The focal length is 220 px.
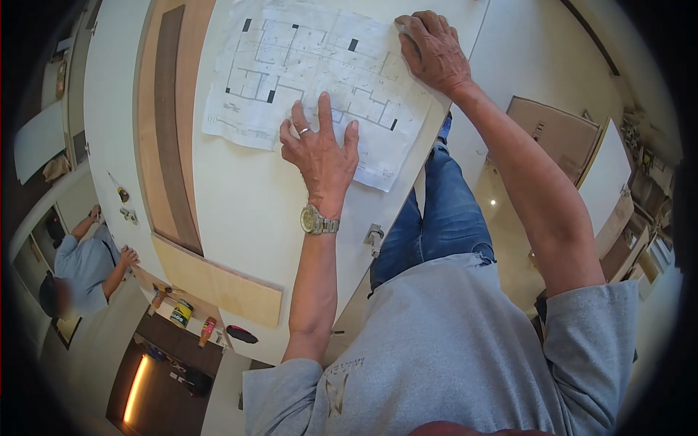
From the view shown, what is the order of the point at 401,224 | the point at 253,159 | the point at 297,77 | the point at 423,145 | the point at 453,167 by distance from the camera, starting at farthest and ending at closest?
the point at 453,167, the point at 401,224, the point at 253,159, the point at 423,145, the point at 297,77

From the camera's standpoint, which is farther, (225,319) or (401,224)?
(225,319)

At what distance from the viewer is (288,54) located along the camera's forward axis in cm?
30.4

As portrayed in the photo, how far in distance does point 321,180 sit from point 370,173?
0.12 metres

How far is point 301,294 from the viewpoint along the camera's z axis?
360mm

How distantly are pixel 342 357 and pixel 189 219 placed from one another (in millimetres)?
602

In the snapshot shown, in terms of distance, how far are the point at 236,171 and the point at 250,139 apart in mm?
106

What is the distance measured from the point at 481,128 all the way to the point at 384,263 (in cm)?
42.2

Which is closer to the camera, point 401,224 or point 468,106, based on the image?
point 468,106

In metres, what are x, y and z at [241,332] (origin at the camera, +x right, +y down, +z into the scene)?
(-0.559, 0.600, 0.939)

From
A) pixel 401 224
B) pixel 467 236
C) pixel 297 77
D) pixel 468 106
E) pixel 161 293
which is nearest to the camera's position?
pixel 468 106

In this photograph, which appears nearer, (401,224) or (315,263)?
(315,263)

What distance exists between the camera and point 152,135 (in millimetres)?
411

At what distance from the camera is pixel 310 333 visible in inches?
13.83

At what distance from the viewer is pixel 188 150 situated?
429 mm

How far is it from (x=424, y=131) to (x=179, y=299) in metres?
1.37

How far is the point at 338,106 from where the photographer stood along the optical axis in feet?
1.18

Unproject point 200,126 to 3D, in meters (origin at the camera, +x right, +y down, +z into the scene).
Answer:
(-0.324, -0.196, 0.375)

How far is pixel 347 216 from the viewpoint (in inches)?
19.46

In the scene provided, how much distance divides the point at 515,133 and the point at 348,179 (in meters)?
0.26

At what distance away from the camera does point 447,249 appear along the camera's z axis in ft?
1.67

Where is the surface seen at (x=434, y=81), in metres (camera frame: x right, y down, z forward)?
(0.130, -0.208, 0.283)

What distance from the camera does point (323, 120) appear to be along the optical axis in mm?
328
